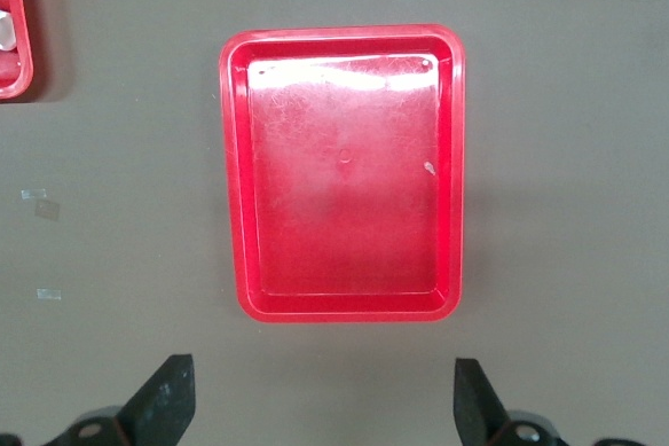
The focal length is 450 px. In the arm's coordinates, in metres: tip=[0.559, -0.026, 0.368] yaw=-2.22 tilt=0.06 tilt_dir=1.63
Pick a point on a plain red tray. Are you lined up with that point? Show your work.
Plain red tray: at (344, 118)
Going straight down, the gripper lands at: (360, 207)
Gap right in the image ≈ -0.018 m
Gap up in the image ≈ 0.103 m
Image right, in the arm's axes = (cos(yaw), sin(yaw)) = (cos(-2.22), sin(-2.22)) = (-0.605, -0.797)
Image up, in the arm's axes = (-sin(yaw), cos(yaw)) = (0.797, -0.605)
Move = gap right × image right + gap up × image up = -0.018 × (-0.605, -0.797) + 0.103 × (0.797, -0.605) = (0.093, -0.048) m
Target = tip + move = (0.559, -0.026) + (0.093, -0.048) = (0.652, -0.074) m
Distance to move = √(0.093² + (-0.048)²) = 0.105 m
Lined up (within 0.02 m)? 0.105 ≥ 0.02, so no
